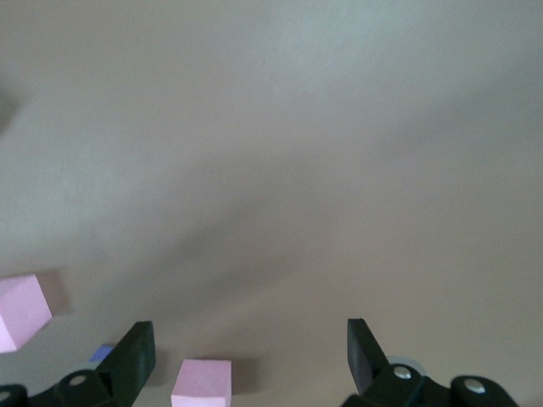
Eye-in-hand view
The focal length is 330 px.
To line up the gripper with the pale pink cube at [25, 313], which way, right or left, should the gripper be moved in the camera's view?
left

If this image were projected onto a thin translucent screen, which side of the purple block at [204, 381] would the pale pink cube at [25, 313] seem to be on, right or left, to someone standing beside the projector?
left

